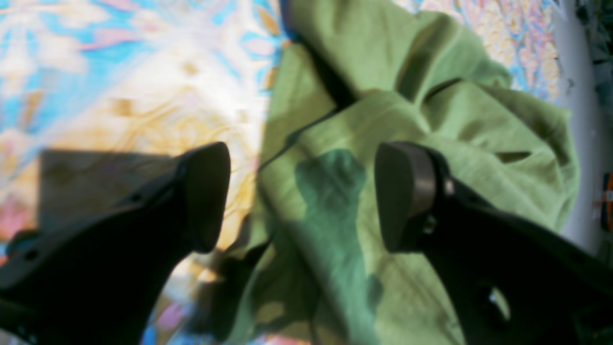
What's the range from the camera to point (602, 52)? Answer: Roughly 0.78 m.
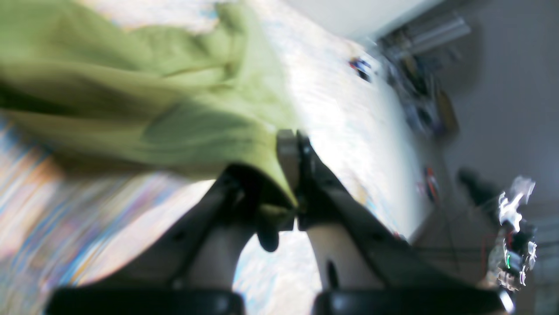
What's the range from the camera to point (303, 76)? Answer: Roughly 0.64 m.
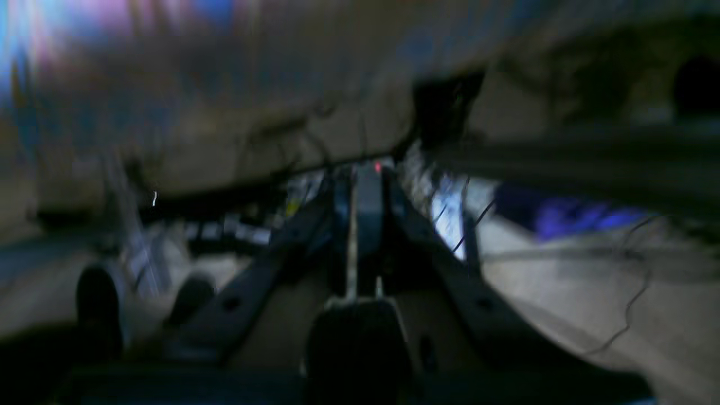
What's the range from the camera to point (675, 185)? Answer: Roughly 0.18 m.
